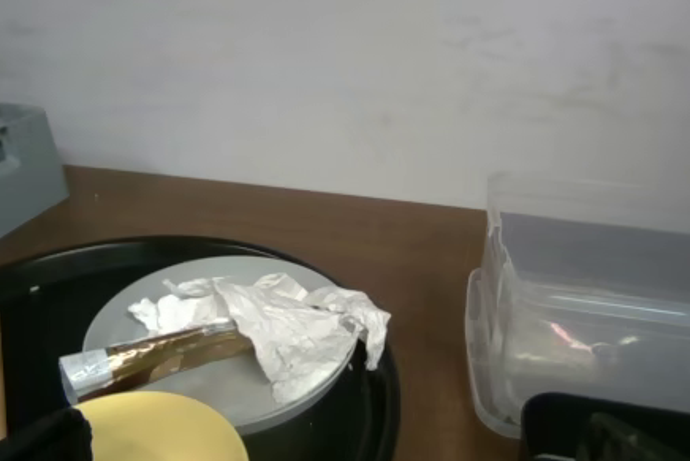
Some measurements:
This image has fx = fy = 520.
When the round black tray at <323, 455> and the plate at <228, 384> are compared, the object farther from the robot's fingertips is the plate.
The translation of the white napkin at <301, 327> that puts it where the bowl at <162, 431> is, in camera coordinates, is 6.7 cm to the left, 4.4 cm down and 6.1 cm back.
